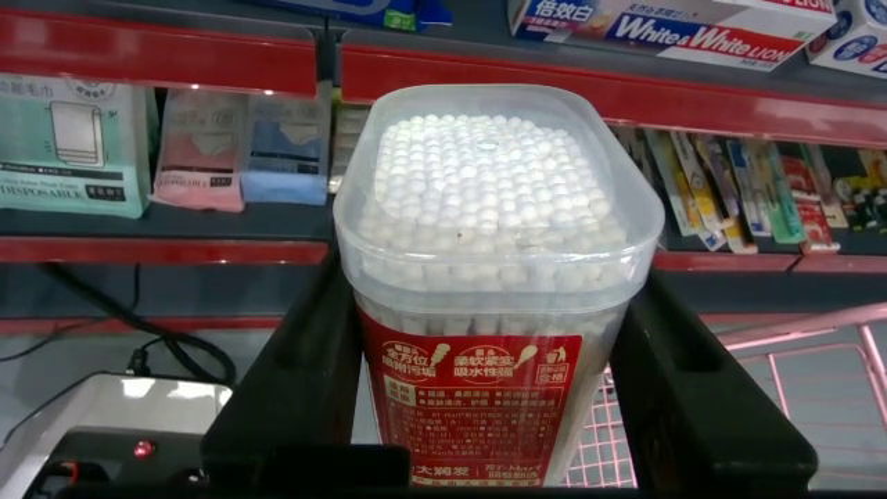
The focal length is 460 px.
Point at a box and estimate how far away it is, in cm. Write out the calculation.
Location: (743, 33)
Opposite edges: (514, 35), (818, 35)
Apparent span = 818 - 514 = 304 px
Actual span ~ 23.0 cm
Depth = focal length * actual span / apparent span = 460 * 23.0 / 304 = 34.8 cm
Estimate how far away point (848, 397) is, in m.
1.382
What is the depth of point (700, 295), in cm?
116.5
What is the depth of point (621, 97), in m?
0.350
